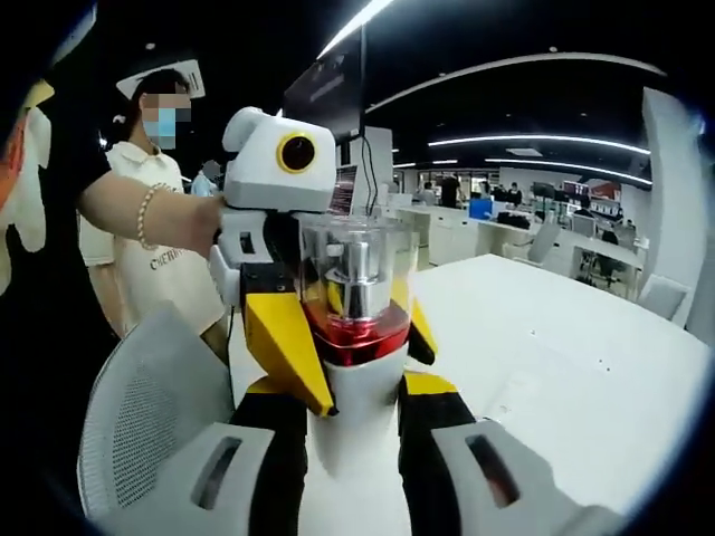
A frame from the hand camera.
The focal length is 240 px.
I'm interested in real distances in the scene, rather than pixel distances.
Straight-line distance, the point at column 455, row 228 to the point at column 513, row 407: 2.777 m.
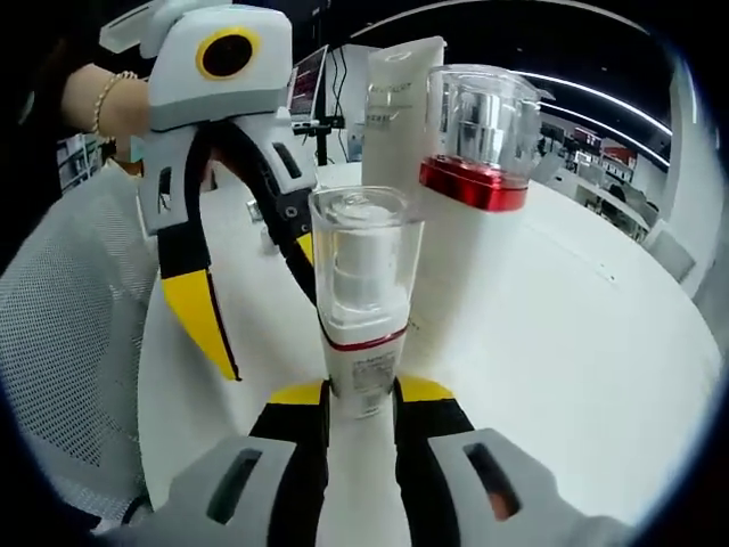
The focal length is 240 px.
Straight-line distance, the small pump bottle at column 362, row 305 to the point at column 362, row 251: 0.018 m.
